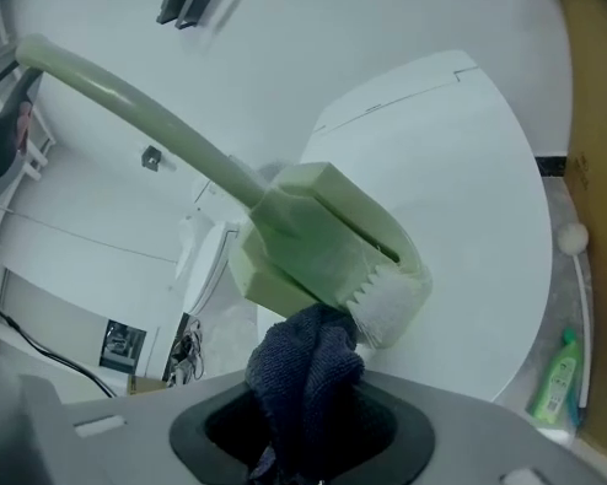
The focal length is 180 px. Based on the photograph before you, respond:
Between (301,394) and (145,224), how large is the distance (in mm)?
2672

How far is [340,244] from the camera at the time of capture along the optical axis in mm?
110

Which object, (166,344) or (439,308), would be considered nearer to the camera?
(439,308)

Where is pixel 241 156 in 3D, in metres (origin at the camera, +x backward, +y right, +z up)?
(-1.014, -0.350, 0.499)

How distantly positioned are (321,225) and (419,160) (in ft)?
0.596

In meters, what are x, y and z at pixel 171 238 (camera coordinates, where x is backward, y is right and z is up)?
(-2.077, -1.665, 0.095)

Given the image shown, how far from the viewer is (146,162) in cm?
113.5

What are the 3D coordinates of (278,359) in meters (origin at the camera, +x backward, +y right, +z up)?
(-0.073, -0.012, -0.053)

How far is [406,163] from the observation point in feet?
0.695

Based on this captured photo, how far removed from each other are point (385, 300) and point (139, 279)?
2718mm

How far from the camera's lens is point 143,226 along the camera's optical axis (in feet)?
6.150

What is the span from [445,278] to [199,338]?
2024mm

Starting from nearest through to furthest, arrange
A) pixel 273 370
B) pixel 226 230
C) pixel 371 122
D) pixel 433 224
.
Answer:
1. pixel 273 370
2. pixel 433 224
3. pixel 371 122
4. pixel 226 230

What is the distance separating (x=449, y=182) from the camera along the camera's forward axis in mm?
159

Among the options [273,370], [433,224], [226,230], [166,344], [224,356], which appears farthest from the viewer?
[166,344]

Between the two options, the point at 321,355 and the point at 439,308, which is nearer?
the point at 321,355

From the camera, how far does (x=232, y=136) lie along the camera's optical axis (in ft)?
2.936

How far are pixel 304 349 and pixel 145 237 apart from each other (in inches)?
104.47

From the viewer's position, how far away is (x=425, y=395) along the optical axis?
51 millimetres

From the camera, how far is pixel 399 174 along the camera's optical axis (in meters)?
0.211

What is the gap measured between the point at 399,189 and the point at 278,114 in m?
0.739

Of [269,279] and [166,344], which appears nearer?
[269,279]

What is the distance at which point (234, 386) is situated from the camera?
2.54 inches
